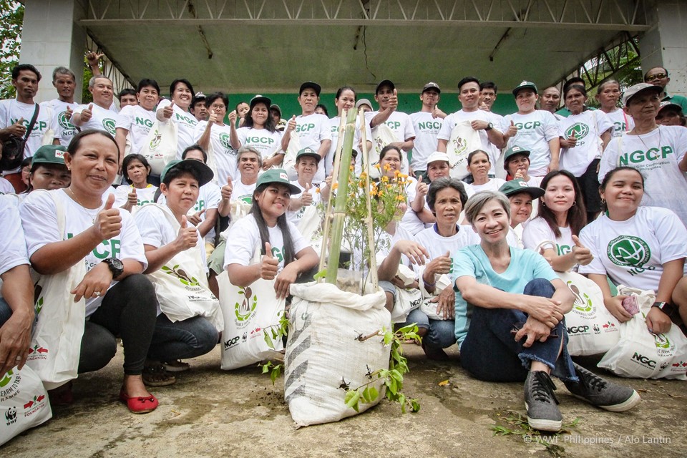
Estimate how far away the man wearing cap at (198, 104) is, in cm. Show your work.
Edge pixels: (197, 92), (200, 121)
Physical span ~ 38.8 cm
Span in the image = sqrt((200 - 197)**2 + (121 - 92)**2) = 29 px
Focal length ~ 440 px
Distance from the camera = focal length * physical span / span in the image = 440 * 38.8 / 29 = 588.7 cm
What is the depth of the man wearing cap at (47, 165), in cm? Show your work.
Edge pixels: (50, 144), (50, 190)
Physical span ~ 31.0 cm
Span in the image = 190 - 144 = 46 px
Distance from the camera = focal length * physical span / span in the image = 440 * 31.0 / 46 = 296.5 cm
